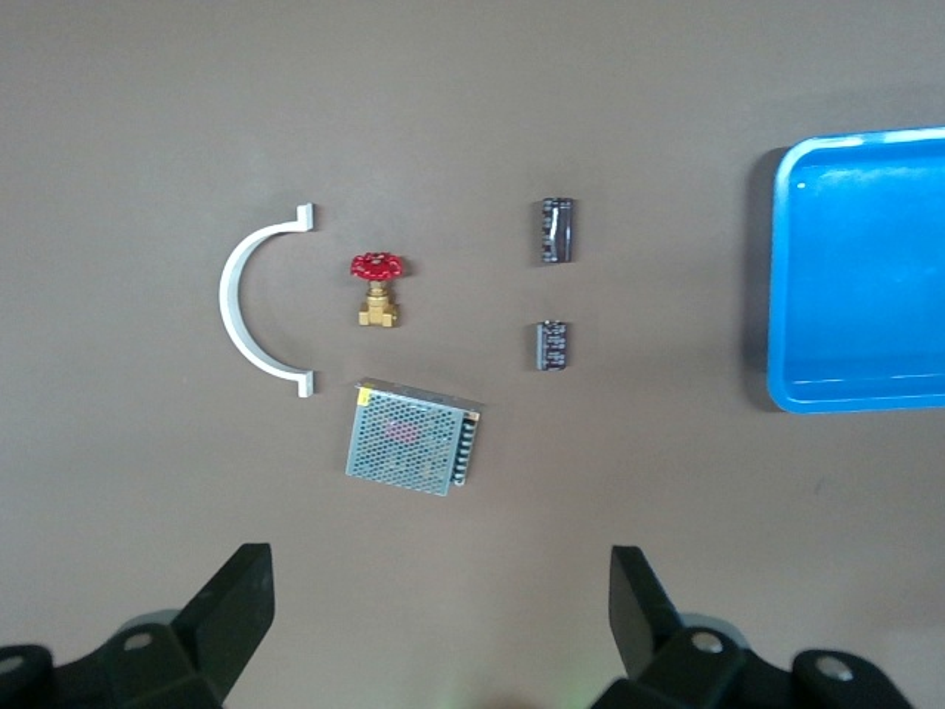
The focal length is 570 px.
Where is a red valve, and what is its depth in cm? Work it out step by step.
Position in the image: (372, 266)
Edge pixels: (352, 267), (402, 267)
Span in the image = 402 - 352 = 50 px
Physical span: about 4.9 cm
Depth = focal length * physical span / span in the image = 570 * 4.9 / 50 = 55.9 cm
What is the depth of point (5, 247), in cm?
61.3
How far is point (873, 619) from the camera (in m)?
0.651
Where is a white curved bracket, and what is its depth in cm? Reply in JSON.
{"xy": [238, 331], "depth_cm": 60.3}
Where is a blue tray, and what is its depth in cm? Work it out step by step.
Position in the image: (858, 254)
Edge pixels: (856, 135), (856, 409)
Span in the image = 409 - 135 = 274 px
Physical span: about 26.1 cm
Depth = focal length * physical span / span in the image = 570 * 26.1 / 274 = 54.3 cm
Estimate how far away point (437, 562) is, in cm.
66.6
